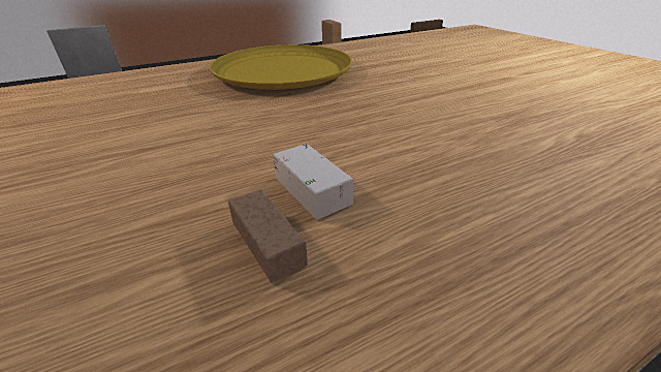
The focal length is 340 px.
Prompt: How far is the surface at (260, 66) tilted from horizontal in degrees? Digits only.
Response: 0

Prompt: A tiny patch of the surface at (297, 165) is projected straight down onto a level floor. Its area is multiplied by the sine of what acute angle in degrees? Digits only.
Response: 90

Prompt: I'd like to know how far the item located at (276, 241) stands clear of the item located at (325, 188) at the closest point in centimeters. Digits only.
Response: 2.6

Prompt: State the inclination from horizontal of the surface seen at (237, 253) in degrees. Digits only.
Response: 0

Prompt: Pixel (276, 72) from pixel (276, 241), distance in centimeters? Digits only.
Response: 38.6

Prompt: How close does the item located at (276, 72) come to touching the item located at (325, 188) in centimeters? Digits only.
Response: 18.0

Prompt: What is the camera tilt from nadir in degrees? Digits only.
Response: 55

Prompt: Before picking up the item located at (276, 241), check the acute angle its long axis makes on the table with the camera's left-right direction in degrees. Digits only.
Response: 57

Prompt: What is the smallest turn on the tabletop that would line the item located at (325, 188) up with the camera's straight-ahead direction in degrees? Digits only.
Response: 33

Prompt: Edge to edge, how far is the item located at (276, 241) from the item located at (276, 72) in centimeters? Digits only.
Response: 23.6

